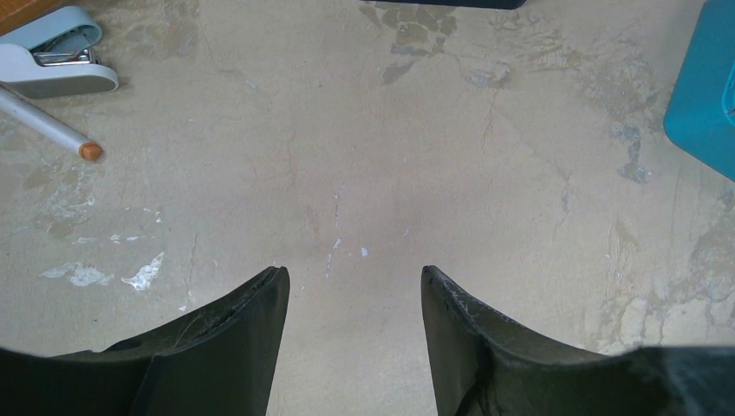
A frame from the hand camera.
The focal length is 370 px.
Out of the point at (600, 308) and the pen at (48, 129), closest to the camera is the pen at (48, 129).
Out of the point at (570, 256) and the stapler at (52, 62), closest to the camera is the stapler at (52, 62).
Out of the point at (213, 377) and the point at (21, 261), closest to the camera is the point at (213, 377).
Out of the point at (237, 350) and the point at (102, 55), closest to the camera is the point at (237, 350).
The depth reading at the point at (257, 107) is 0.286 metres.
